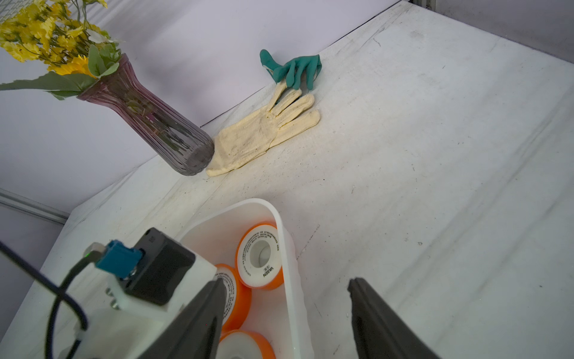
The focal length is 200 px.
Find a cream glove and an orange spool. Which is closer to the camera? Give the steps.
Cream glove: at (244, 141), depth ≈ 42.5 cm
Orange spool: at (258, 255), depth ≈ 25.6 cm
Compare the depths: 25.6 < 42.5
Closer: orange spool
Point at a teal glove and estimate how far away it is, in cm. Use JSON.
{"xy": [291, 70], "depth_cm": 38.6}
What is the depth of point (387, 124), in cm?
29.4
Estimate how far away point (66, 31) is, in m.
0.276
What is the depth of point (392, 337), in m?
0.062
